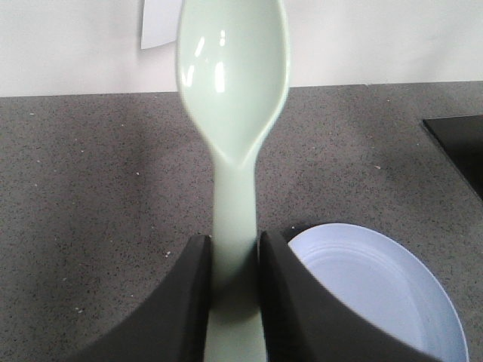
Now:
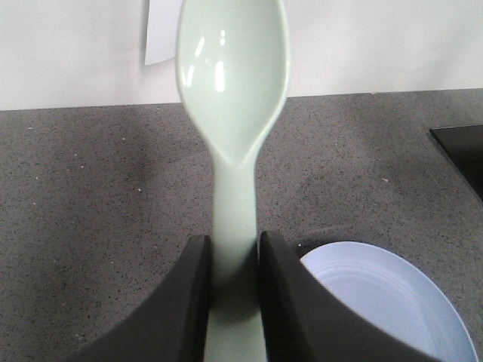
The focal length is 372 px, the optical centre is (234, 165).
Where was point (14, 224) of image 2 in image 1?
[16, 204]
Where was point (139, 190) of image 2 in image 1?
[137, 174]
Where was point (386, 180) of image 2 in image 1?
[379, 167]
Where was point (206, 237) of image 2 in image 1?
on the gripper
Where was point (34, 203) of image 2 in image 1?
[35, 184]
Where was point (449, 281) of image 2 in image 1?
[438, 263]
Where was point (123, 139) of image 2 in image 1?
[122, 126]
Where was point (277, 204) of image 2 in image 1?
[271, 188]
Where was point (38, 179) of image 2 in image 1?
[39, 162]
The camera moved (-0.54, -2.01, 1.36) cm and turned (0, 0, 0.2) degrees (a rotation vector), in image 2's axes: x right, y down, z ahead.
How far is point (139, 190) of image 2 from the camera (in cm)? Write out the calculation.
In image 1: (137, 174)
Lens distortion: small
Corrected for the turn = (137, 174) rotated by (0, 0, -0.2) degrees = (137, 174)
Parallax in y = 174 - 190 = -16 px
Pixels from centre = 174 - 165 = 9 px
Depth = (focal length · move down - pixels from centre · move ahead) / parallax = (372 · (-2.01) - 9 · 1.36) / (-16) = (-747.72 - 12.24) / (-16) = -759.96 / (-16) = 47.5 cm
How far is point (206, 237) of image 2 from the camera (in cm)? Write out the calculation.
In image 1: it moves with the camera, so can't triangulate
Estimated depth ≈ 11.3 cm
